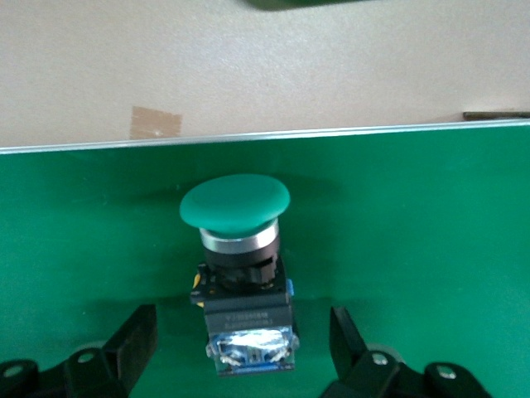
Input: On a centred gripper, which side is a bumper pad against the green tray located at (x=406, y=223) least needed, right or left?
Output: left
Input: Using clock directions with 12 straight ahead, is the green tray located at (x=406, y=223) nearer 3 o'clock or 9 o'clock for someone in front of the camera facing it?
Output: 9 o'clock
